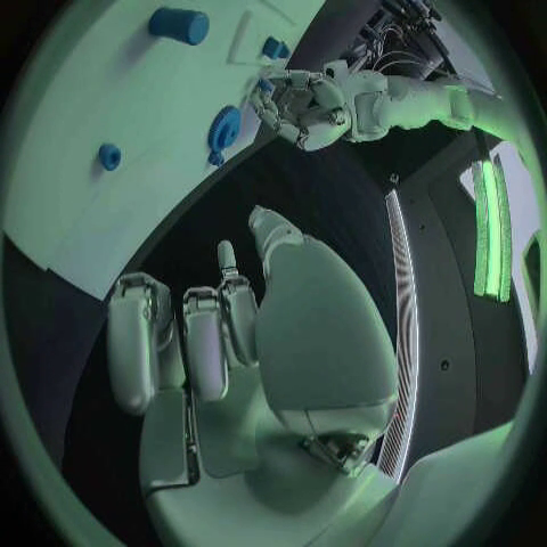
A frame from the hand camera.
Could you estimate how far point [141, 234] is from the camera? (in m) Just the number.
0.159
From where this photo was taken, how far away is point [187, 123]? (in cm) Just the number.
12.3
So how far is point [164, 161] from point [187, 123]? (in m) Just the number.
0.042
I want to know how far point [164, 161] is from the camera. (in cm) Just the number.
12.9
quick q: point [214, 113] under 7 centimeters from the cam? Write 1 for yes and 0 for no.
0
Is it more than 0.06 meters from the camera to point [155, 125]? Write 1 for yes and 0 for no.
1
